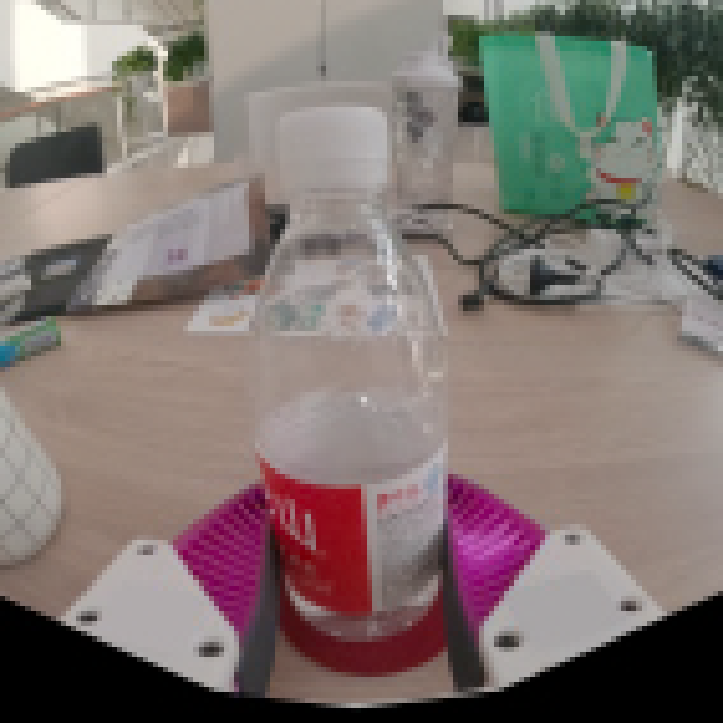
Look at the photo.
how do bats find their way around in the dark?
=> most of them use echolocation, making sounds and listening for the echoes.
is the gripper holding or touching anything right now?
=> it has a clear bottle with a white cap and a red and white label between its fingers.
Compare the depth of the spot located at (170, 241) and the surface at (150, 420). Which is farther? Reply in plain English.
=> The more distant is the spot located at (170, 241).
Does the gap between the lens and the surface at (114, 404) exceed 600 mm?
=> no
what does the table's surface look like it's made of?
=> light wood or wood laminate
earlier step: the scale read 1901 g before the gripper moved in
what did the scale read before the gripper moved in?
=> 1901 g
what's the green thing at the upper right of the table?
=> a bag with white handles
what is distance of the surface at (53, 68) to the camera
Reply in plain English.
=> 2994 mm from the camera.
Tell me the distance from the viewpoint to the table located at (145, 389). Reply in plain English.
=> Approximately 285 mm.
